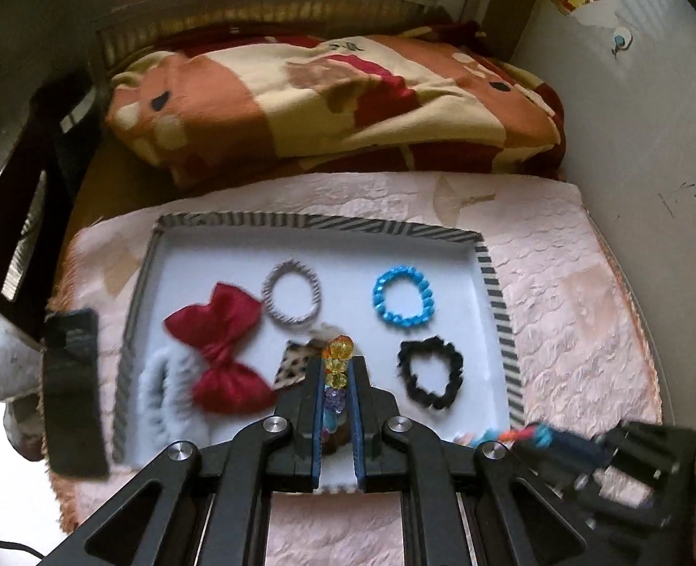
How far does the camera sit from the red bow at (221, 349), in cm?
21.3 centimetres from the camera.
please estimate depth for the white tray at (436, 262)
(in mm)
It's roughly 309 millimetres from the lens.
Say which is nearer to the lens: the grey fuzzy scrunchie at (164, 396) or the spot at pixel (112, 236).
The grey fuzzy scrunchie at (164, 396) is closer to the camera.
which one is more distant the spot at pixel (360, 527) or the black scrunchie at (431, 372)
The black scrunchie at (431, 372), I'd say.
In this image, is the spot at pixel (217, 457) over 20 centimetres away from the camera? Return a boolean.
false
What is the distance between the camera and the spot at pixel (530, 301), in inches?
About 12.4 inches from the camera.
